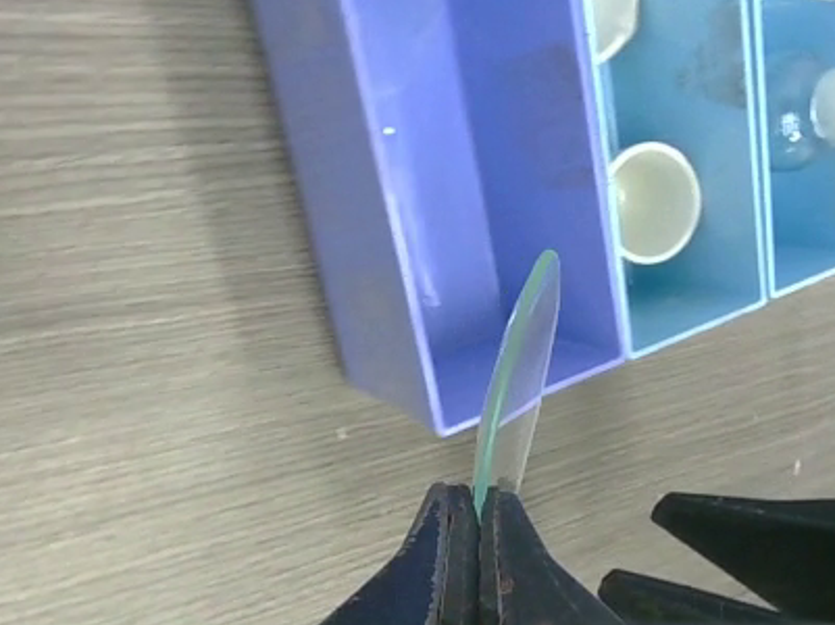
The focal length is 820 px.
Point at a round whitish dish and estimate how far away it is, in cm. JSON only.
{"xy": [654, 186], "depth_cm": 31.0}
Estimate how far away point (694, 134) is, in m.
0.305
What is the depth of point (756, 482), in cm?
44.8
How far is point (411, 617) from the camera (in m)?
0.082
